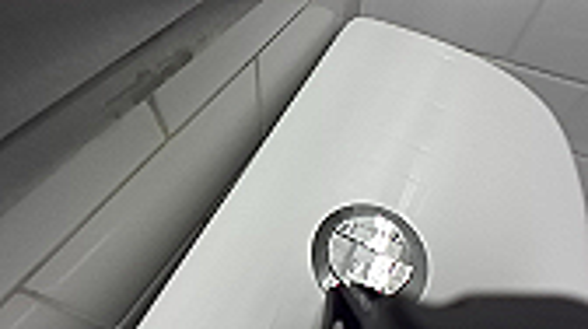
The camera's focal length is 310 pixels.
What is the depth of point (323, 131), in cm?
23.3
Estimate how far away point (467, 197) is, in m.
0.195
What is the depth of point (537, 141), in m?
0.220
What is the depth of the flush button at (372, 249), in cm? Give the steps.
Actual span ≈ 6.1 cm
Edge pixels: (312, 242), (424, 255)
Span in pixels = sqrt((424 - 312)^2 + (255 - 242)^2) = 113 px
Distance = focal length * actual span / span in pixels = 310 * 6.1 / 113 = 16.7 cm
